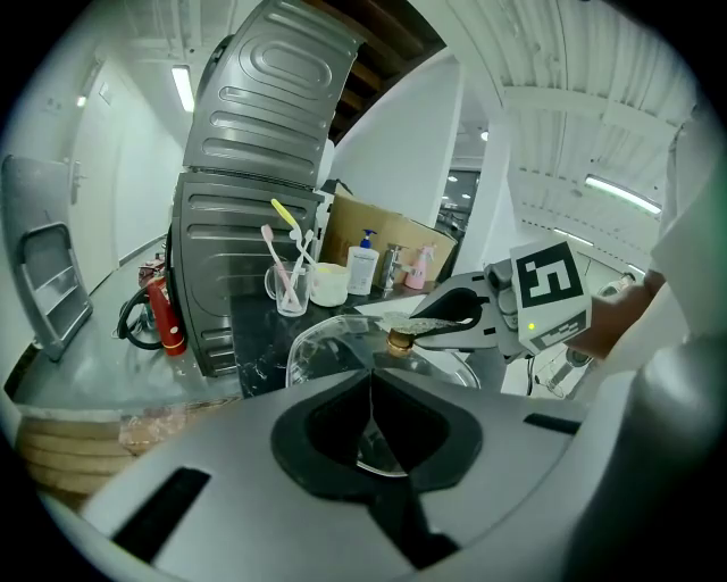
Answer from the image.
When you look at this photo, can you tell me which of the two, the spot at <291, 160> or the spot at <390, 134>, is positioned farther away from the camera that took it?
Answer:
spot at <390, 134>
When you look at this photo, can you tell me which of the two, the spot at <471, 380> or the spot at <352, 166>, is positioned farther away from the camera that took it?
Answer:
spot at <352, 166>
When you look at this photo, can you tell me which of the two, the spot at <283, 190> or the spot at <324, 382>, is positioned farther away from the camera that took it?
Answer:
spot at <283, 190>
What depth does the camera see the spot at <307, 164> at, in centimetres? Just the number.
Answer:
54.7
